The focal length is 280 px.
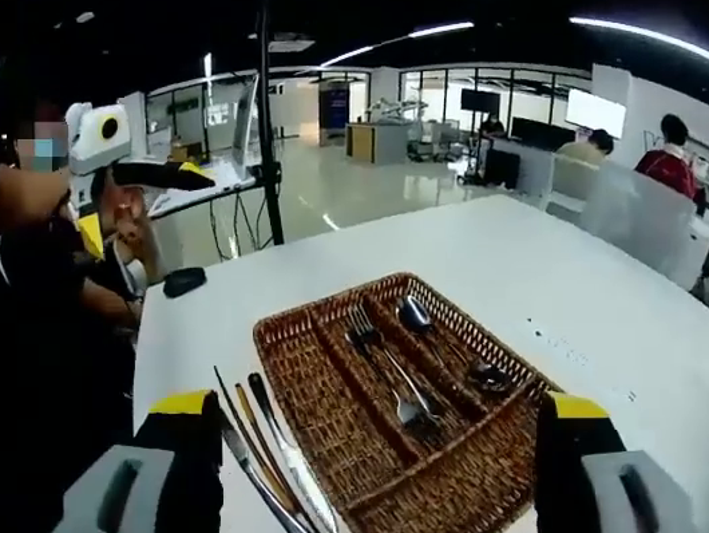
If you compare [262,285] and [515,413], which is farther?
[262,285]

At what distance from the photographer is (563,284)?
476mm

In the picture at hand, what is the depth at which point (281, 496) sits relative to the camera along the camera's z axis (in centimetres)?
20.4

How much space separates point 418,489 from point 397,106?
5.920 meters

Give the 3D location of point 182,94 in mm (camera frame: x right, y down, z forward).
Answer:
(-4041, -3937, 4720)

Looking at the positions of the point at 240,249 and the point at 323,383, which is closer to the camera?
the point at 323,383

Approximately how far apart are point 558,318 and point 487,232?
0.345 metres

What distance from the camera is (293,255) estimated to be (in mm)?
612

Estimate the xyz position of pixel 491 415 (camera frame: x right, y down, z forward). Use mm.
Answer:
(131, 145, 223)

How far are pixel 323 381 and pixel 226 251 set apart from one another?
7.962 feet

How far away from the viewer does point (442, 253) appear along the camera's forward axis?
59.8 cm

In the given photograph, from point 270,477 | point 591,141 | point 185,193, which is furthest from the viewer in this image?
point 591,141

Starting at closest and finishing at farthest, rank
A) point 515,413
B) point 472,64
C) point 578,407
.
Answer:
point 578,407
point 515,413
point 472,64

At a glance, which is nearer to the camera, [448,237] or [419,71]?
[448,237]

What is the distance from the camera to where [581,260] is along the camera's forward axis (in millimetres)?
555

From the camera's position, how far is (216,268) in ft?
1.895

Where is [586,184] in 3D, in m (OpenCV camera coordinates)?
(1.561, -0.578, 1.382)

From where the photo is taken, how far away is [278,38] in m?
3.996

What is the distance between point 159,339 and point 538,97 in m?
6.393

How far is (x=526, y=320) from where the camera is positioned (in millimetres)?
401

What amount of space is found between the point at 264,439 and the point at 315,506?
0.096 meters

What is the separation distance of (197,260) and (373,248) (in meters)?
2.235

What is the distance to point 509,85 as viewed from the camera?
14.040 ft
